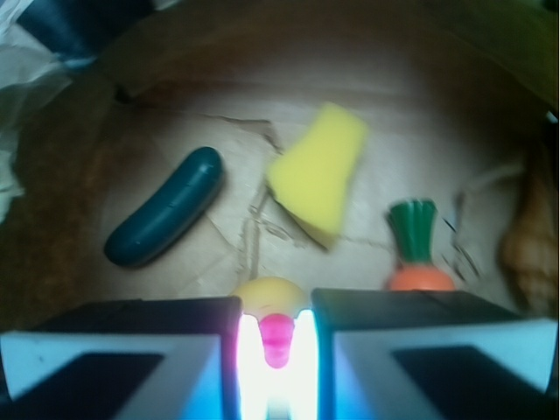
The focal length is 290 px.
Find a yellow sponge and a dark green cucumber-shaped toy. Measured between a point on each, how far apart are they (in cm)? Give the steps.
Yellow sponge: pixel (310, 177), depth ≈ 14.5 cm
Dark green cucumber-shaped toy: pixel (154, 227), depth ≈ 13.6 cm
Offset in the image plane ≈ 7.9 cm
Depth offset = 14.5 − 13.6 = 0.9 cm
Distance = √(offset in the image plane² + depth offset²) = √(7.9² + 0.9²) = 8.0 cm
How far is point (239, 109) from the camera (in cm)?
16.2
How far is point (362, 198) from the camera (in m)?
0.151
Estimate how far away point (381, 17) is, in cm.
12.8
